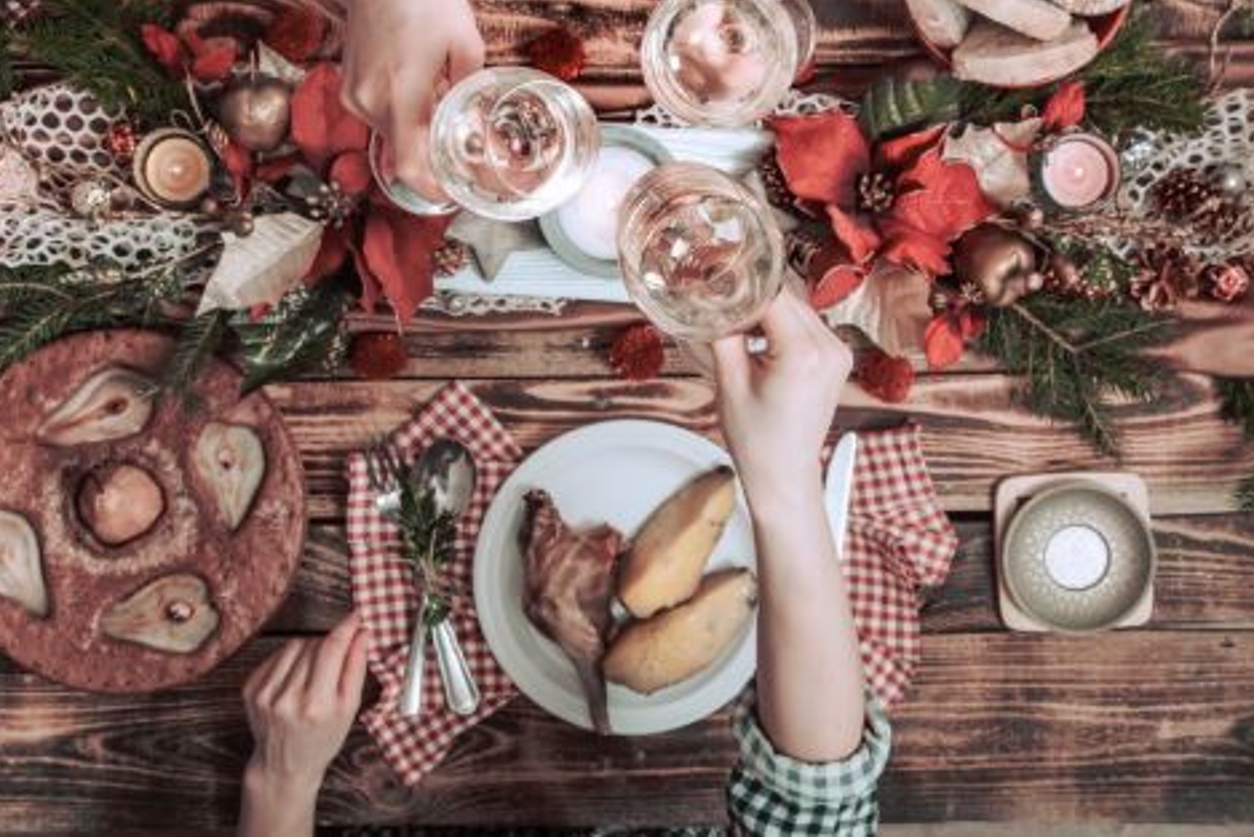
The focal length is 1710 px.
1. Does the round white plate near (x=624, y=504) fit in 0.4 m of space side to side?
Yes
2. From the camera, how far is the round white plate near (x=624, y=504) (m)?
Around 1.23 m
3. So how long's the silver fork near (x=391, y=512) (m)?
Around 0.19 m
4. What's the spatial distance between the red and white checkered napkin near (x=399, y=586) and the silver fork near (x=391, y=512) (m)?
Around 0.06 m
